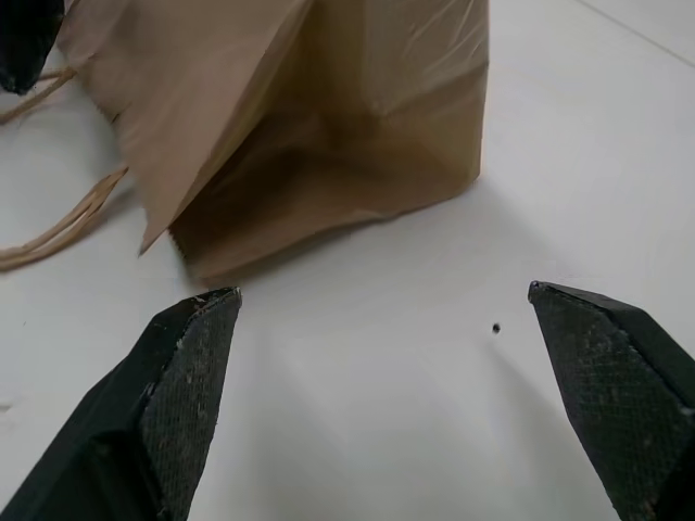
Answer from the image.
> camera to the surface at (24, 409) distance pls
(in meters) Just the number.
0.133
> Find the depth of the surface at (395, 270). (in meters) Just the number.
0.167
> Hey, which is nearer the camera, the surface at (310, 390) or the surface at (140, 373)?
surface at (140, 373)
